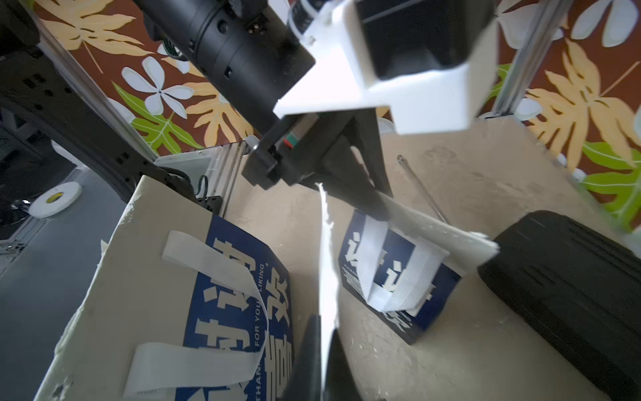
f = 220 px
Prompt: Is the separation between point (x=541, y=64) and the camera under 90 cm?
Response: yes

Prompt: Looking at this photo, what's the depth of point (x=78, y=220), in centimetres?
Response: 58.4 cm

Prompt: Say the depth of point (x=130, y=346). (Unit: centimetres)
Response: 14.8 cm

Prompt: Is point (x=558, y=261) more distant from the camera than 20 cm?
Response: yes

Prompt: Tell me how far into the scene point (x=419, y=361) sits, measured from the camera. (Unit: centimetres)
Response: 30.2 cm

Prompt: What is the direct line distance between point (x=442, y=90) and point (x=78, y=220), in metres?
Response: 0.845 m

